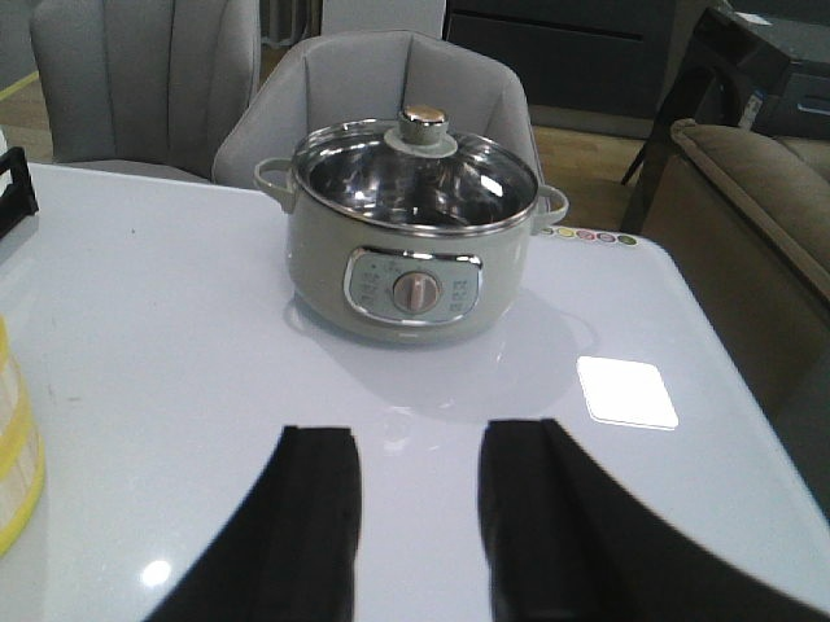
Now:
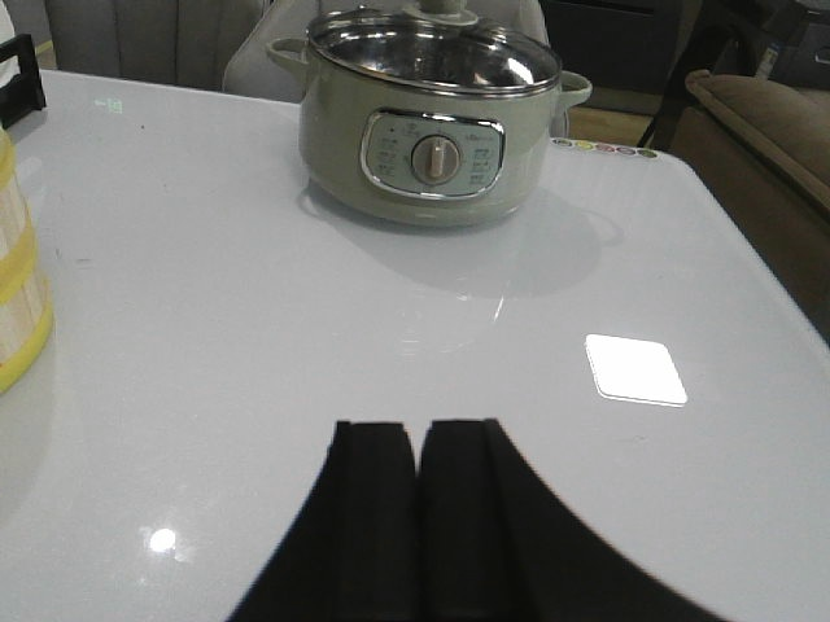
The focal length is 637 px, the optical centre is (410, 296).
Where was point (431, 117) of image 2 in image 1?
[411, 255]
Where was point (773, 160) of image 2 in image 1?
[754, 218]
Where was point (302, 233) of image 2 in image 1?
[288, 355]
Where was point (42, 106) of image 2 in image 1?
[34, 211]
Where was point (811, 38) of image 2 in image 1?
[793, 87]
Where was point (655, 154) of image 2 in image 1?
[634, 240]
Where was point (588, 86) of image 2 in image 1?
[565, 202]
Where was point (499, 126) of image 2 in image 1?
[477, 259]
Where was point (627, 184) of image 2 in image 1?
[605, 278]
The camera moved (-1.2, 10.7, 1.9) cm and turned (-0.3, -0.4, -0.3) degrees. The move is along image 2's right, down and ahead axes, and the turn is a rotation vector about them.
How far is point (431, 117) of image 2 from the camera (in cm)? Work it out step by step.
Same point in image 1: (411, 255)
Lens distortion: small
Without the rotation = (411, 255) rotated by (0.3, 0.4, 0.3) degrees = (416, 252)
Parallax in y = 252 - 117 = 135 px
Pixels from centre = 252 - 296 = -44 px
Depth = (focal length * move down - pixels from centre * move ahead) / parallax = (637 * 10.7 - (-44) * 1.9) / 135 = (6815.9 - (-83.6)) / 135 = 6899.5 / 135 = 51.1 cm
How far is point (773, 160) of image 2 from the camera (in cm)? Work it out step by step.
Same point in image 1: (754, 218)
Lens distortion: small
Without the rotation = (754, 218) rotated by (0.3, 0.4, 0.3) degrees = (760, 216)
Parallax in y = 216 - 160 = 56 px
Pixels from centre = 216 - 296 = -80 px
Depth = (focal length * move down - pixels from centre * move ahead) / parallax = (637 * 10.7 - (-80) * 1.9) / 56 = (6815.9 - (-152)) / 56 = 6967.9 / 56 = 124.4 cm
